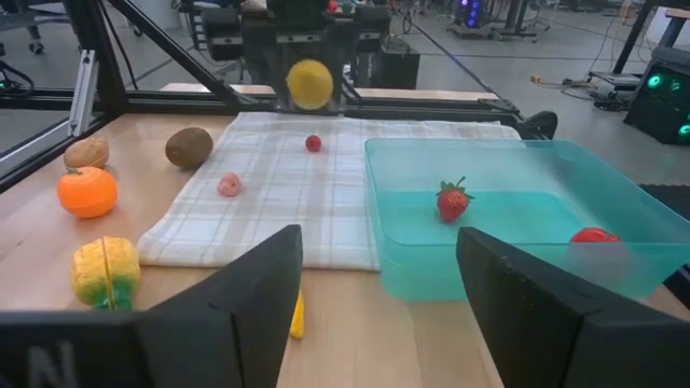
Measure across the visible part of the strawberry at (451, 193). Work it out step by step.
Physical span: about 3.9 cm
Opposite edges: (448, 182), (459, 215)
Span in the image = sqrt((459 - 448)^2 + (215 - 182)^2) = 35 px
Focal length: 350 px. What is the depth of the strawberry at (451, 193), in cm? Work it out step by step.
Distance from the camera = focal length * physical span / span in the image = 350 * 3.9 / 35 = 39.0 cm
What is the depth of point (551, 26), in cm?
521.8
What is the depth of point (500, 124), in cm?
61.9
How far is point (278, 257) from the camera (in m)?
0.08
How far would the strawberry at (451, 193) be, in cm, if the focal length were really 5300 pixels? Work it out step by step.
Distance from the camera = focal length * physical span / span in the image = 5300 * 3.9 / 35 = 590.6 cm
